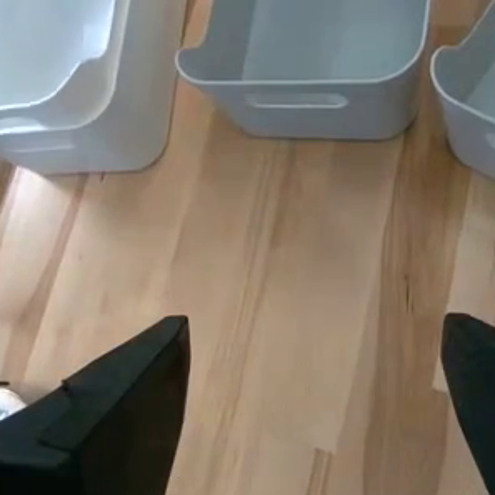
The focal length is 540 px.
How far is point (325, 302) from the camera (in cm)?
32.9
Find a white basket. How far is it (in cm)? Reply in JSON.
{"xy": [305, 62], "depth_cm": 37.5}
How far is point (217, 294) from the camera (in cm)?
35.1
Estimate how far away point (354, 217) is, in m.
0.337
